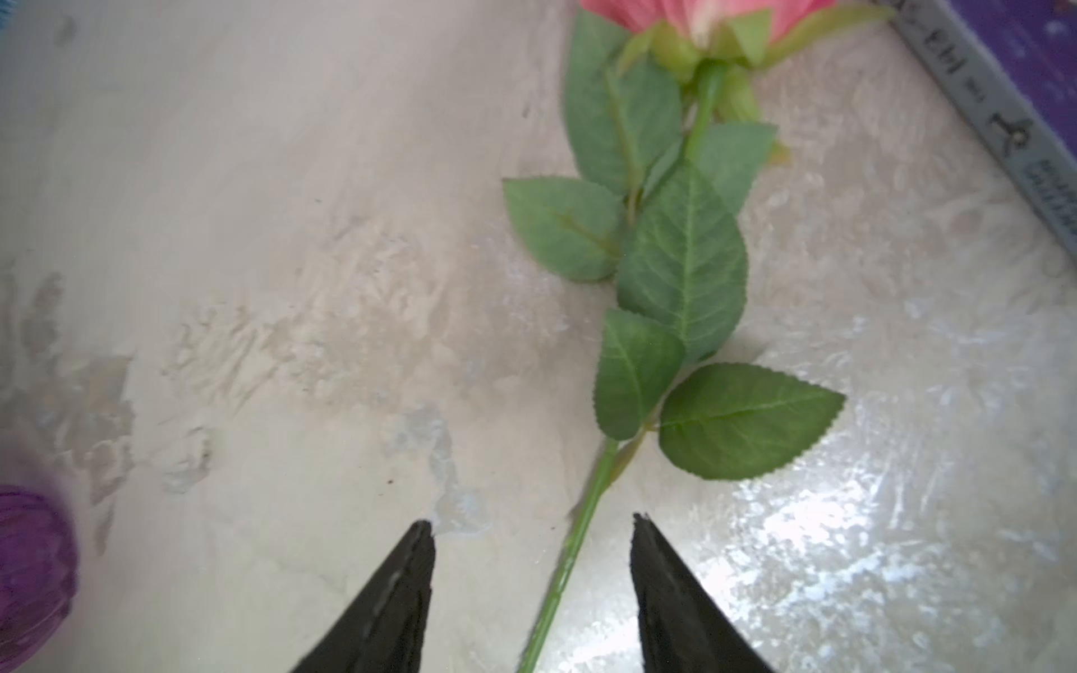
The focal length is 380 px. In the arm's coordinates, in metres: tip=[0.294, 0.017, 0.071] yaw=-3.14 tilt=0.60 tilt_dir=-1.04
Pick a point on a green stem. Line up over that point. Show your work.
Green stem: at (600, 480)
Going straight down, the gripper lands at: (574, 477)
Gap right in the picture: about 0.011 m
Gap up in the picture: about 0.001 m
Picture right, in the arm's axes = (cos(yaw), sin(yaw)) = (cos(-3.14), sin(-3.14)) = (-1.000, -0.002)
Picture up, in the arm's axes = (-sin(yaw), cos(yaw)) = (0.002, -1.000)
Move = gap right * picture right + gap up * picture up = 0.011 * (-1.000, -0.002) + 0.001 * (0.002, -1.000) = (-0.011, -0.001) m
New position = tip + move = (0.294, 0.017) + (-0.011, -0.001) = (0.283, 0.016) m
Length of the move = sqrt((-0.011)^2 + (-0.001)^2) = 0.011 m
Already lined up (within 0.02 m)? 0.011 < 0.02, so yes
